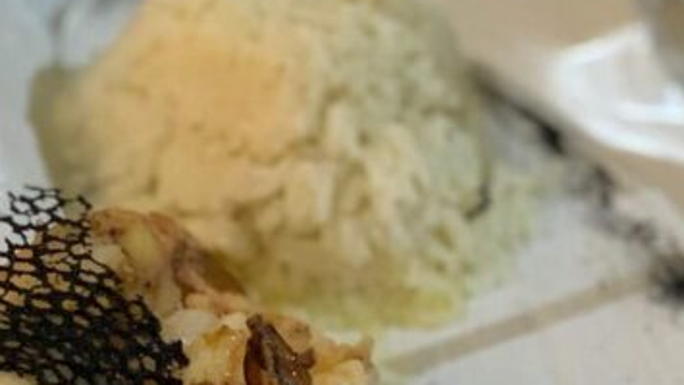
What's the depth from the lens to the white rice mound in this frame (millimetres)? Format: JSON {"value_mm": 568}
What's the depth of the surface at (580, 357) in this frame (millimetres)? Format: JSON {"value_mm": 538}
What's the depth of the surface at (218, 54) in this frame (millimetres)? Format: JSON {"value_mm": 574}
